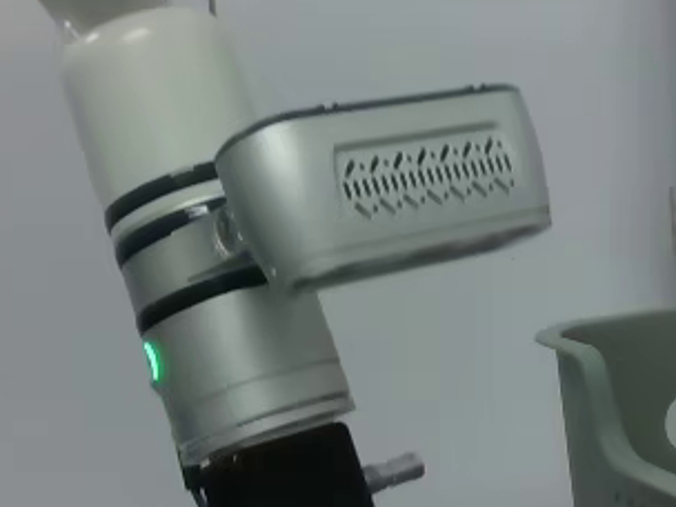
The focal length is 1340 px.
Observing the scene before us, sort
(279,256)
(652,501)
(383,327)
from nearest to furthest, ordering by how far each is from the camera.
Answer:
1. (279,256)
2. (652,501)
3. (383,327)

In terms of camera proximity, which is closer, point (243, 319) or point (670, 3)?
point (243, 319)

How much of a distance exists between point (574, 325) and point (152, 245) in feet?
0.684

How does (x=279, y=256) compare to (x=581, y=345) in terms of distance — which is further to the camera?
(x=581, y=345)

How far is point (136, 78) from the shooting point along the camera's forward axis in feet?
1.444

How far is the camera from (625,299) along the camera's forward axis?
2.970ft

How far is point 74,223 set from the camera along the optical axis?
804 millimetres

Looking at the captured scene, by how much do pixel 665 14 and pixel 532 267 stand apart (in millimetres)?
184

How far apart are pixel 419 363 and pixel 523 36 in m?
0.220

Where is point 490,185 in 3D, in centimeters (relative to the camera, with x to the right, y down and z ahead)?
(4.5, -2.0, 40.0)

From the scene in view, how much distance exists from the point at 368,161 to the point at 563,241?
1.725ft

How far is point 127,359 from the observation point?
32.22 inches

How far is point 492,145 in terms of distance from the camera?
1.325 ft

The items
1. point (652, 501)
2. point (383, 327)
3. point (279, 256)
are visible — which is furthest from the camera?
point (383, 327)

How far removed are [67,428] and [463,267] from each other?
27.2cm

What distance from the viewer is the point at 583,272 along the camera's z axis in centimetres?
89.7

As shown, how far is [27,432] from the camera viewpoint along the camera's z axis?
0.804 m

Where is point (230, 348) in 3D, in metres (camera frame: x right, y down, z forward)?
(-0.033, 0.029, 0.415)

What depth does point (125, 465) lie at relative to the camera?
32.44 inches

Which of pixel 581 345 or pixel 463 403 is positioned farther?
pixel 463 403

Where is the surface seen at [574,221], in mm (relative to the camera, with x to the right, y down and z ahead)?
(156, -21, 891)

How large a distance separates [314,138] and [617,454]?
0.583 feet

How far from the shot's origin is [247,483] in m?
0.408
